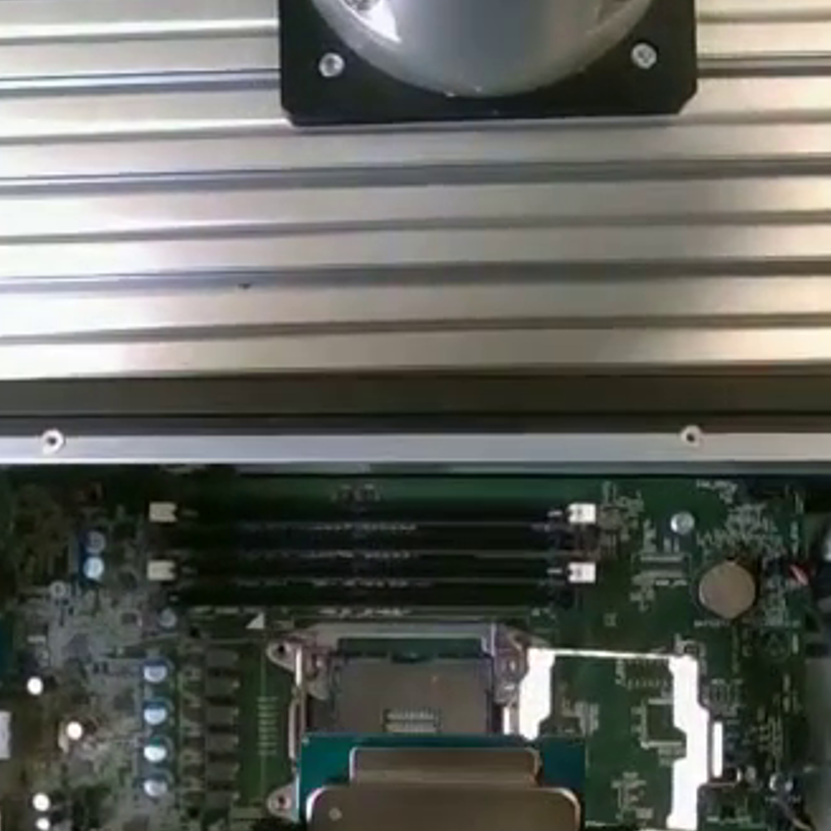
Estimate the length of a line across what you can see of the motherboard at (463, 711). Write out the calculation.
True span ≈ 28.5 cm
Endpoints: (14, 715), (801, 709)
Apparent span = √((801 − 14)² + (715 − 709)²) = 787 px
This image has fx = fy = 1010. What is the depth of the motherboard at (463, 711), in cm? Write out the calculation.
Distance from the camera = focal length × true span / apparent span = 1010 × 28.5 / 787 = 36.6 cm
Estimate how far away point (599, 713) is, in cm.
36.5
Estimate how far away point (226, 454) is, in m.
0.218
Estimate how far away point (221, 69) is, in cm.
39.0
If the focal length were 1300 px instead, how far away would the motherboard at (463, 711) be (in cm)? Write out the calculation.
Distance from the camera = focal length × true span / apparent span = 1300 × 28.5 / 787 = 47.1 cm
